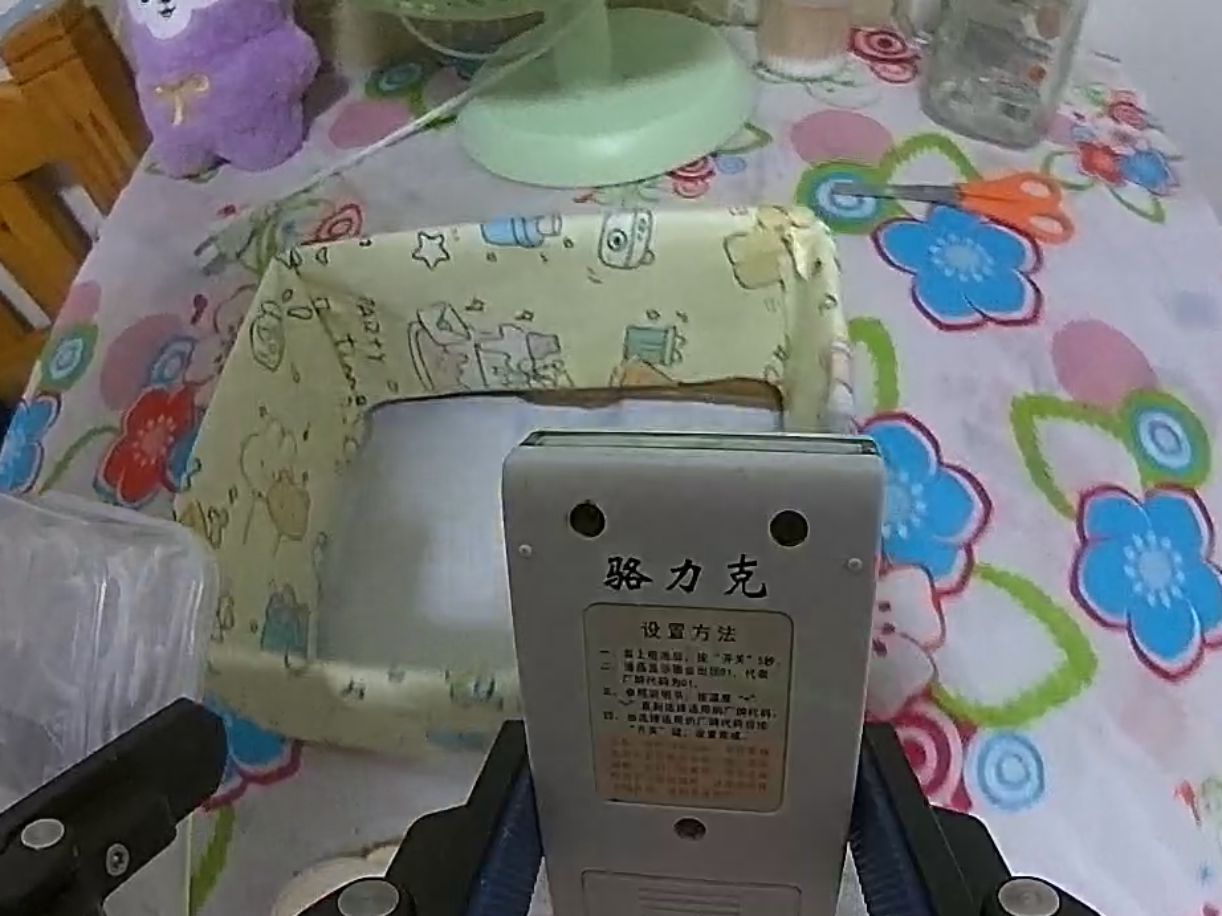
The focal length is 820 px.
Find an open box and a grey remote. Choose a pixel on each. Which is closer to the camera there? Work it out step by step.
Open box: at (281, 440), depth: about 25.4 cm
Grey remote: at (692, 758), depth: about 10.1 cm
Comparison: 10.1 < 25.4
Closer to the camera: grey remote
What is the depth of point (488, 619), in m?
0.286
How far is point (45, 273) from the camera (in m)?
0.552
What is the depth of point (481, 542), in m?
0.301
